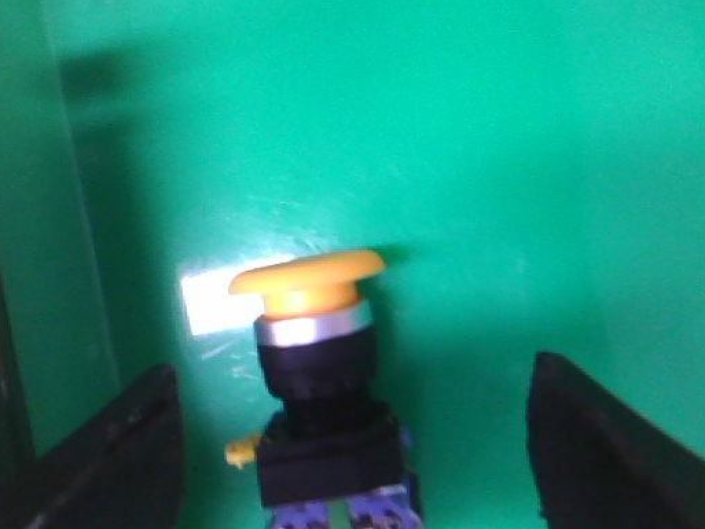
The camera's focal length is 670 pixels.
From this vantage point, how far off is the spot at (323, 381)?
6.2 inches
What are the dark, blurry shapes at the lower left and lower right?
gripper fingers
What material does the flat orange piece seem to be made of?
plastic
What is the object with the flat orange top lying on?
a shiny green surface
